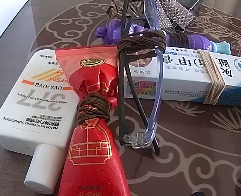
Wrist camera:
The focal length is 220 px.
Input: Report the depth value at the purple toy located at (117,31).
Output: 16.1 centimeters
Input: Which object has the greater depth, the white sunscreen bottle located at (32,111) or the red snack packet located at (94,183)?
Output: The white sunscreen bottle
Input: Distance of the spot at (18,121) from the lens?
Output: 11.8 centimeters
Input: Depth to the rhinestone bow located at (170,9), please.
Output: 19.6 centimeters
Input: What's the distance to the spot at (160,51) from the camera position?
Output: 12.8 centimeters
